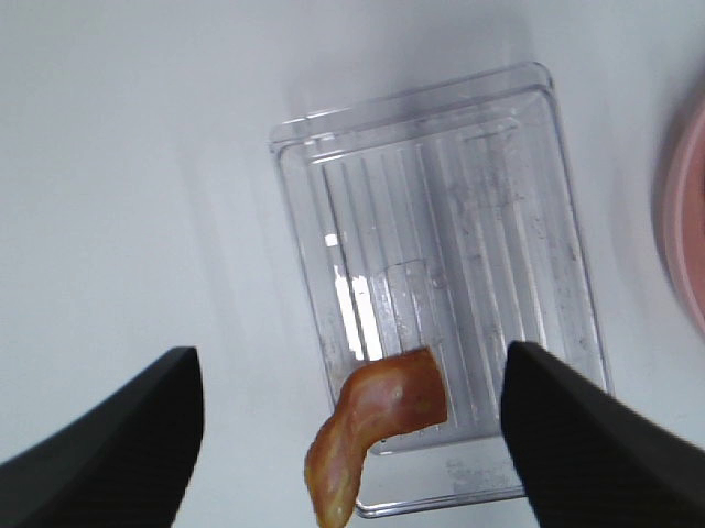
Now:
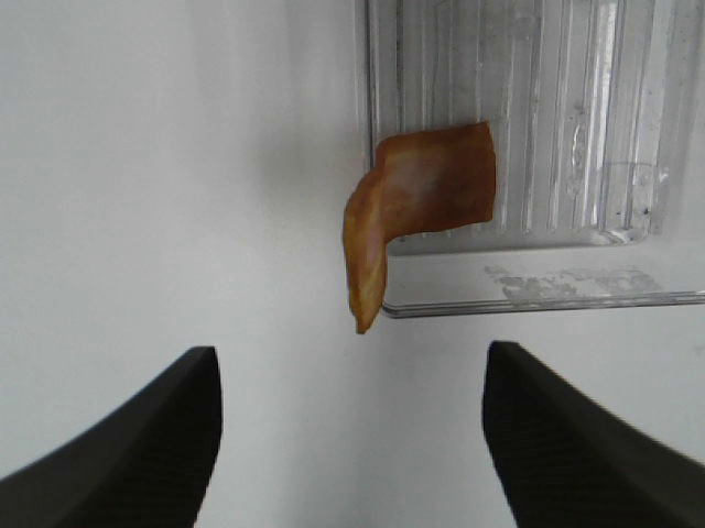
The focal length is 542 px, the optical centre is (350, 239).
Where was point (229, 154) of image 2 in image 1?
[250, 394]
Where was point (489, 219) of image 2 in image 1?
[445, 420]
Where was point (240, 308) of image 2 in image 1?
[270, 509]
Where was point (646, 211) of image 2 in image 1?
hidden
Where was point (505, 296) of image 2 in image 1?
[453, 491]
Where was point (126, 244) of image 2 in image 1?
hidden
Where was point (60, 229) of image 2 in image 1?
hidden
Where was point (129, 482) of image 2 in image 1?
on the gripper
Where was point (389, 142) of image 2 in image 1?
[355, 375]
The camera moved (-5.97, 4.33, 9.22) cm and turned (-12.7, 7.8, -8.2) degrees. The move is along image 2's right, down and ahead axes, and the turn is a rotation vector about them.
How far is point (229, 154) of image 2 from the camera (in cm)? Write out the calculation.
Match in image 1: (250, 394)
Lens distortion: small
With the camera's turn undone = (250, 394) rotated by (12.7, -7.8, 8.2) degrees = (163, 252)
Shift in y = 252 − 154 = 98 px
Pixels from centre = 252 − 239 = 13 px
Depth = (focal length × move down − pixels from centre × move ahead) ÷ shift = (542 × 4.33 − 13 × 9.22) ÷ 98 = (2346.86 − 119.86) ÷ 98 = 2227 ÷ 98 = 22.7 cm
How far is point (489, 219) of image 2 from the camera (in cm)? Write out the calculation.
Match in image 1: (445, 420)
Lens distortion: small
With the camera's turn undone = (445, 420) rotated by (12.7, -7.8, 8.2) degrees = (351, 298)
Shift in x = 351 − 489 = -138 px
Pixels from centre = 351 − 350 = 1 px
Depth = (focal length × move right − pixels from centre × move ahead) ÷ shift = (542 × (-5.97) − 1 × 9.22) ÷ (-138) = (-3235.74 − 9.22) ÷ (-138) = -3244.96 ÷ (-138) = 23.5 cm
